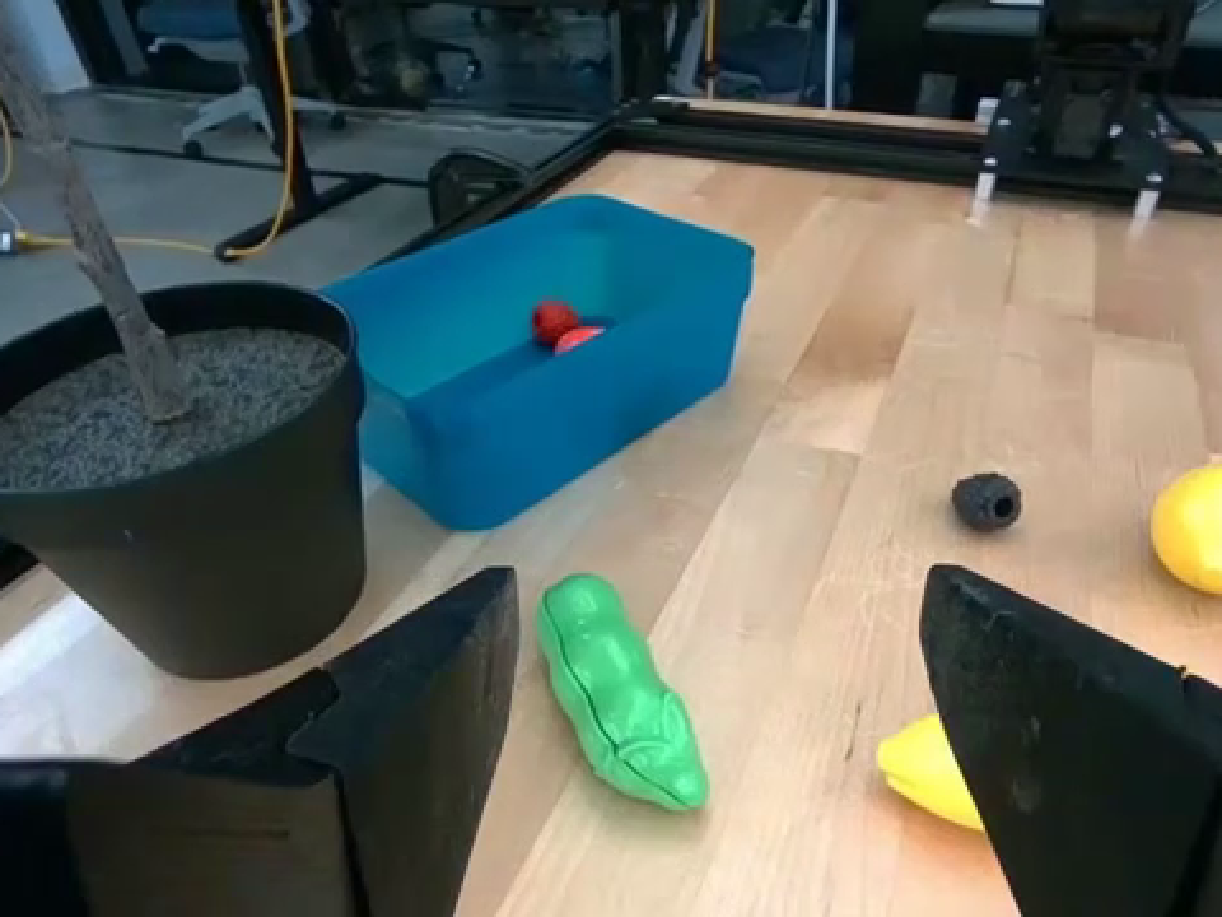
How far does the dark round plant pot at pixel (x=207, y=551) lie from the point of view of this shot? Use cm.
about 23.2cm
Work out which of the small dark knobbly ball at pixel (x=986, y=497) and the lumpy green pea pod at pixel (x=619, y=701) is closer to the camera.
the lumpy green pea pod
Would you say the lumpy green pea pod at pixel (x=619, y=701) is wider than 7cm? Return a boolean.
false
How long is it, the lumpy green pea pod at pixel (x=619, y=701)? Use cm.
about 7.9cm
